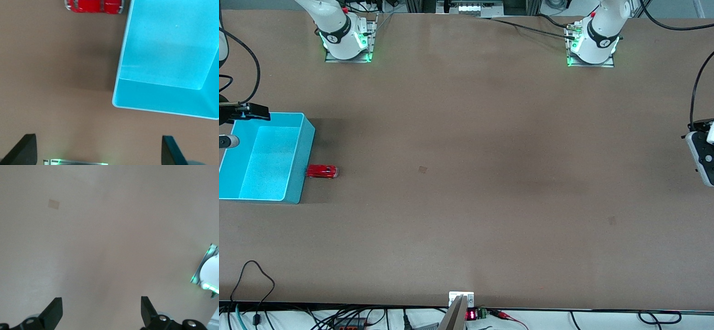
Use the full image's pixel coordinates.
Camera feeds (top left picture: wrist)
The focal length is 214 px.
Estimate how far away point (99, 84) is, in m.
0.526
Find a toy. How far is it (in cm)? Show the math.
Position in the image: (94, 1)
Edge pixels: (64, 0), (123, 2)
Span in pixels = √((123 − 64)² + (2 − 0)²) = 59 px
Physical span ≈ 12.0 cm
Distance from the camera = focal length × physical span / span in pixels = 214 × 12.0 / 59 = 43.5 cm
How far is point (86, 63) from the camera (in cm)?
50.1
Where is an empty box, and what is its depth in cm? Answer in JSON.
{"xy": [185, 13], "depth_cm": 45.4}
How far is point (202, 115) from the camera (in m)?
0.453
